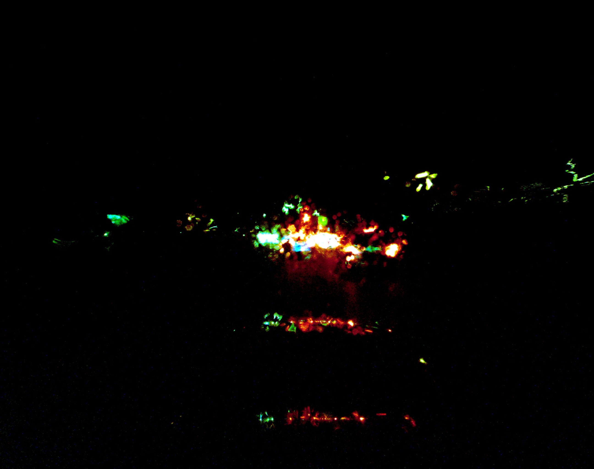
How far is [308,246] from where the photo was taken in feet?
47.7

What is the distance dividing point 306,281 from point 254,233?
4784 cm

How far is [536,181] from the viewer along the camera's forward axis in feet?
72.0

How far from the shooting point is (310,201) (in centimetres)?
6162

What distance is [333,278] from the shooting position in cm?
775

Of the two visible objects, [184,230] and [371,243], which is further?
[184,230]

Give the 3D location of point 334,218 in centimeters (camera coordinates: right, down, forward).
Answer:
(911, -405, 6153)

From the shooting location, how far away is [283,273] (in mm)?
8612

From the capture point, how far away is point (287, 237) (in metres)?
27.6

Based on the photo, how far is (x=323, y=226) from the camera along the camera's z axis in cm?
6197

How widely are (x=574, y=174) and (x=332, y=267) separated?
21.9m

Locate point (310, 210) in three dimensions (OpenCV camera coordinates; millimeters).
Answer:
(2479, -6190, 61905)

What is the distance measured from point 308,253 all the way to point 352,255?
6527 mm

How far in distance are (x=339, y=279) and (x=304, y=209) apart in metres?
55.2

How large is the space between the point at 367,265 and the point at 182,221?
4990 centimetres

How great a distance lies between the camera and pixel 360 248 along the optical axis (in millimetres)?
8164

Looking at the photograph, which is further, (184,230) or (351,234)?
(184,230)

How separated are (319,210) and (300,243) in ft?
157

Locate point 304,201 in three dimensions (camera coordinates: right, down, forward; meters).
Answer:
(0.99, -8.61, 61.48)

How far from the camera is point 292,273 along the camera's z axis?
28.2ft
